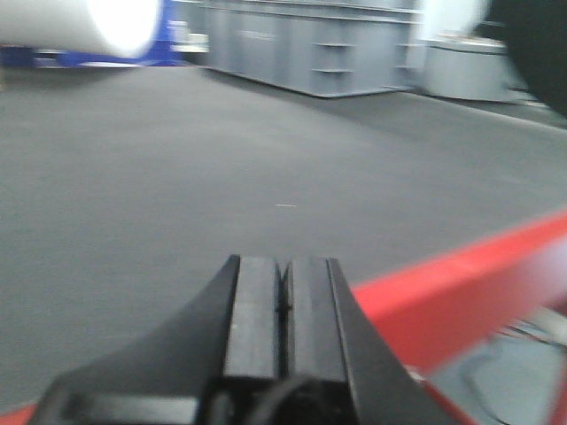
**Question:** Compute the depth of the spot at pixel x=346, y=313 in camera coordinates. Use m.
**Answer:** Around 0.089 metres

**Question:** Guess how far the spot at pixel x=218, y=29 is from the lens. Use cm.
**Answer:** Around 125.4 centimetres

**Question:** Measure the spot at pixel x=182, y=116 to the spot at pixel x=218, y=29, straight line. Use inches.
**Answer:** Around 19.6 inches

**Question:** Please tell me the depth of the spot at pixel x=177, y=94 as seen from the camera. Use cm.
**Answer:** Around 107.6 centimetres

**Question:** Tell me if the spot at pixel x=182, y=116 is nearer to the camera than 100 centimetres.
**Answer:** Yep

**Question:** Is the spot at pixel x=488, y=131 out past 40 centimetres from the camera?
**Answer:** Yep

